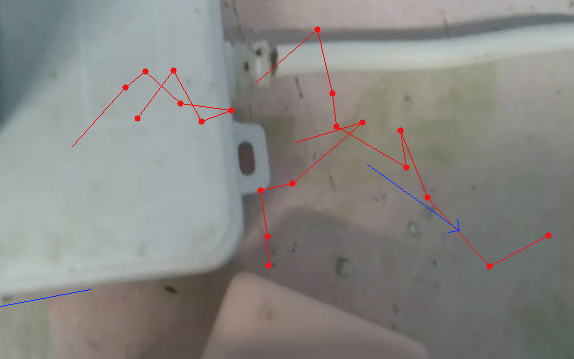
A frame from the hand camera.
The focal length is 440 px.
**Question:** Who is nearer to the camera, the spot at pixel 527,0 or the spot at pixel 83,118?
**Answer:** spot at pixel 83,118

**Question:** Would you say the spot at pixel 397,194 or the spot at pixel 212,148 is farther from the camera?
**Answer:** spot at pixel 397,194

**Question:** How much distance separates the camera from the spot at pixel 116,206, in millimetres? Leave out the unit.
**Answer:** 73

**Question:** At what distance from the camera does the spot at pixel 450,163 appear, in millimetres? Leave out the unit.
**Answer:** 117

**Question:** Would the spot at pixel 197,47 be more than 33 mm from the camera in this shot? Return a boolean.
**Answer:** True

